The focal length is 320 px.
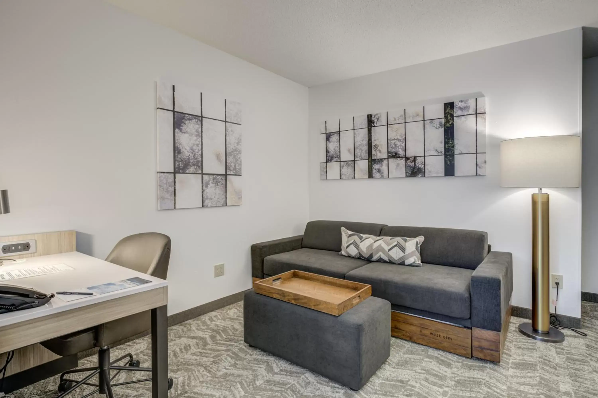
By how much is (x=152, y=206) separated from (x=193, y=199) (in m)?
0.36

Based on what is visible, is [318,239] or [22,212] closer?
[22,212]

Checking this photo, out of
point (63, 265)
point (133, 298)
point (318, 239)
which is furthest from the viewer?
point (318, 239)

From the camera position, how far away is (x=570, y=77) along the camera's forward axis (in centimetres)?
269

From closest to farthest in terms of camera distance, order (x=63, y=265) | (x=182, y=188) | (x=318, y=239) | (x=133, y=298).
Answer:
1. (x=133, y=298)
2. (x=63, y=265)
3. (x=182, y=188)
4. (x=318, y=239)

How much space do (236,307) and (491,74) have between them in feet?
10.9

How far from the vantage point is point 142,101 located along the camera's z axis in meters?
2.54

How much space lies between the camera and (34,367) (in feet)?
6.43

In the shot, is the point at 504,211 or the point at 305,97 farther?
the point at 305,97

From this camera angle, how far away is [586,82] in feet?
10.6

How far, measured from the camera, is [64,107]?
6.98ft

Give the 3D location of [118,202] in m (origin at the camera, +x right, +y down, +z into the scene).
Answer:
(-1.35, 0.03, 2.41)

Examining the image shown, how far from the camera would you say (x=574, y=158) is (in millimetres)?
2355

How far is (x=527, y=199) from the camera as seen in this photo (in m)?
2.87

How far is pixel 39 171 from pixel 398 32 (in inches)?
112

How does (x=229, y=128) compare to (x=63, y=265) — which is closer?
(x=63, y=265)

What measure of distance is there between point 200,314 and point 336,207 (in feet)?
6.55

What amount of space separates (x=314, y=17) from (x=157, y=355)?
2.44 meters

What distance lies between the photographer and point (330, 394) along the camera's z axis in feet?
6.00

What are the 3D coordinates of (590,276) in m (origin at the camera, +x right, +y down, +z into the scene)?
(2.93, 0.78, 3.23)

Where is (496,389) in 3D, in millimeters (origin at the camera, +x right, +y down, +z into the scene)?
(1136, 1097, 1848)

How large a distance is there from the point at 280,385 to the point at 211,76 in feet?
8.64

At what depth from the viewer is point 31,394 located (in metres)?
1.82
